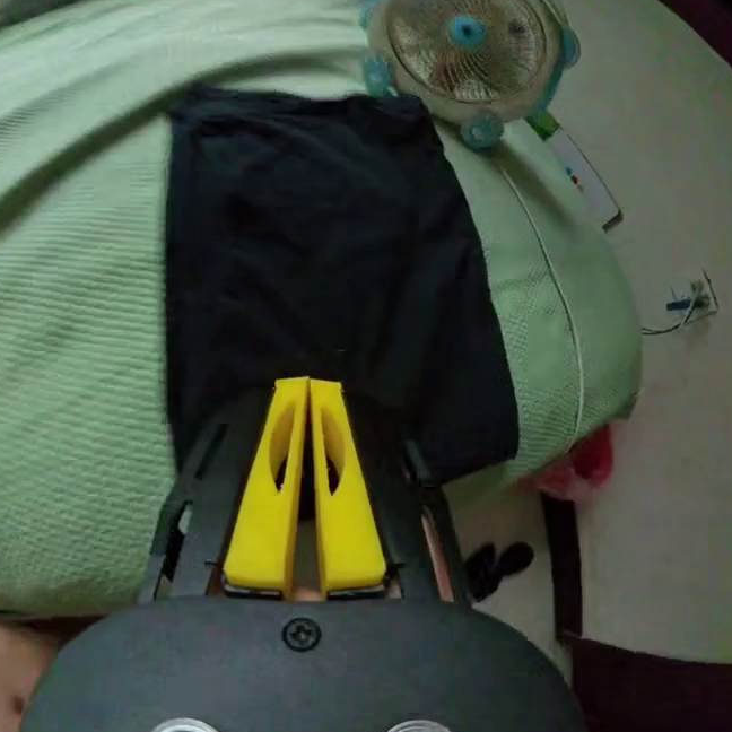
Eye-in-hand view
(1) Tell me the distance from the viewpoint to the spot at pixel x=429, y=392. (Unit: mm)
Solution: ~230 mm
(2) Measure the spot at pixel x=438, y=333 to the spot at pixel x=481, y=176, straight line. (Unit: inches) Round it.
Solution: ~11 in
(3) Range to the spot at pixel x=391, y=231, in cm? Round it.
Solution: ~25 cm
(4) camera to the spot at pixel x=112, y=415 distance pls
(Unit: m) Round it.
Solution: ~0.15 m
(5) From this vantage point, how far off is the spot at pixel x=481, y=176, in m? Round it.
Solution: ~0.37 m
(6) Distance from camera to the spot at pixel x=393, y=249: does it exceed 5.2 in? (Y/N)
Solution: Y
